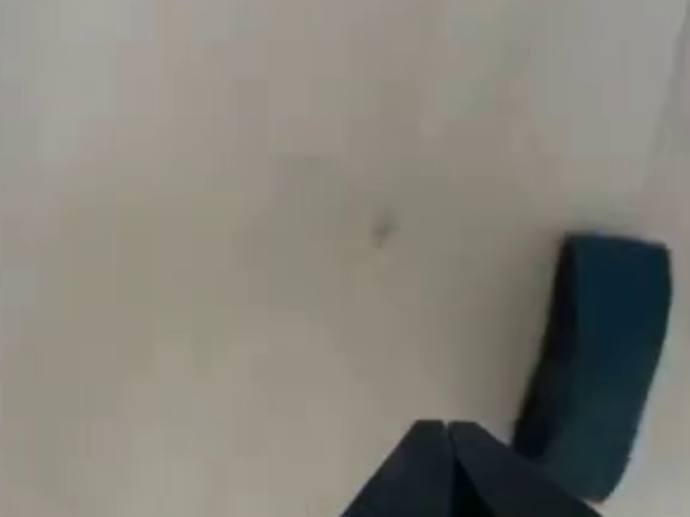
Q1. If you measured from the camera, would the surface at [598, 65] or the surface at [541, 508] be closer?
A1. the surface at [541, 508]

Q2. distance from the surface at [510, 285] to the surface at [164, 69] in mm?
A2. ~77 mm

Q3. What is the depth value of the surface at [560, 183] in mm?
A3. ~151 mm

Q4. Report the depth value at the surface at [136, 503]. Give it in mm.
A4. ~154 mm

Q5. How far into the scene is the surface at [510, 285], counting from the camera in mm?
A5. ~154 mm

